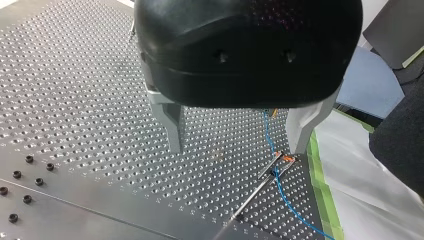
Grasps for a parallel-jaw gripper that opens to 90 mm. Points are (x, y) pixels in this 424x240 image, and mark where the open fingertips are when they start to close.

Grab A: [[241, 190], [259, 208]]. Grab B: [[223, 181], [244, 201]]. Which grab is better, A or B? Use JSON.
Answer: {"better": "A", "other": "finger_hits_object"}

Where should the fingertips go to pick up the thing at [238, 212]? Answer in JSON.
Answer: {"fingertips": [[243, 193], [256, 205]]}

